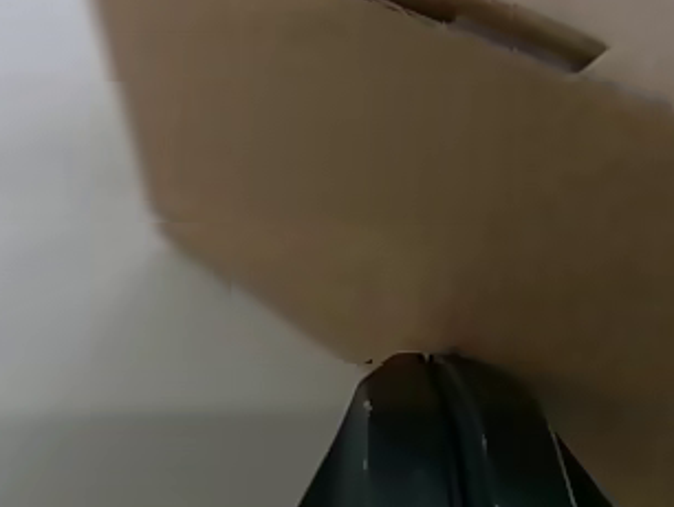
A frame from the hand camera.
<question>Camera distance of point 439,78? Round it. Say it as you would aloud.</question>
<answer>seven centimetres</answer>
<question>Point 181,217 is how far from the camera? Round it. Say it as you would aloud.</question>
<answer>twelve centimetres</answer>
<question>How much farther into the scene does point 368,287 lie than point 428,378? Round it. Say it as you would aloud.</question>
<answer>two centimetres</answer>
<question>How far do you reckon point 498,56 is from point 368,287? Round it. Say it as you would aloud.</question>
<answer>four centimetres</answer>
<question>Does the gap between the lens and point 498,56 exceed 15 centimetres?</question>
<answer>no</answer>
